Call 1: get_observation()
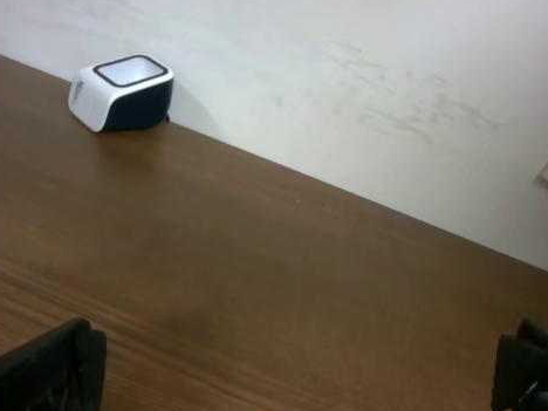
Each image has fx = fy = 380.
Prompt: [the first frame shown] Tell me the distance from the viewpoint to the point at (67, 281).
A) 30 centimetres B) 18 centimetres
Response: A

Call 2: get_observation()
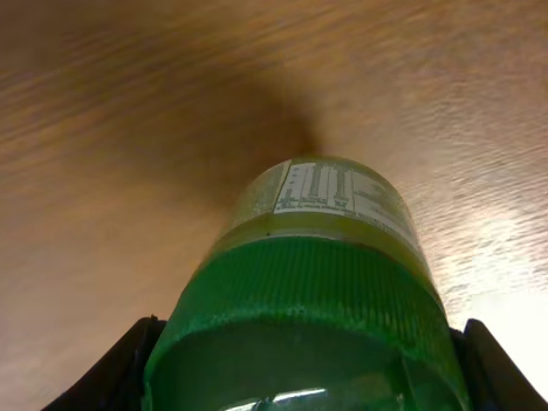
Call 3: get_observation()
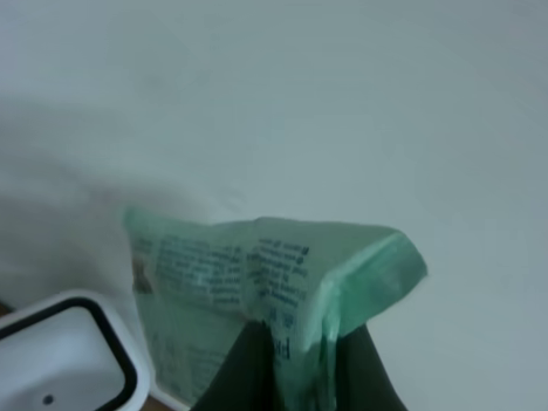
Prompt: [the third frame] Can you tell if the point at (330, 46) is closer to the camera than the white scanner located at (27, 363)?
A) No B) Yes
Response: B

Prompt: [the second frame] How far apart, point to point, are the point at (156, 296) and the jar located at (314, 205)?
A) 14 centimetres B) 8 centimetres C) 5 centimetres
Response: A

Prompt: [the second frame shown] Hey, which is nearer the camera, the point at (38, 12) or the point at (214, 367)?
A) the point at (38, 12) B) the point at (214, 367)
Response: B

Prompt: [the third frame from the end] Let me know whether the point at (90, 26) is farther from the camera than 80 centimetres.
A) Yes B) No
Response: B

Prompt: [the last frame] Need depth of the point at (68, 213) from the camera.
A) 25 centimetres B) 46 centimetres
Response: A

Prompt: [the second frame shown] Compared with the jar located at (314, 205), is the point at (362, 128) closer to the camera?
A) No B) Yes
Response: A

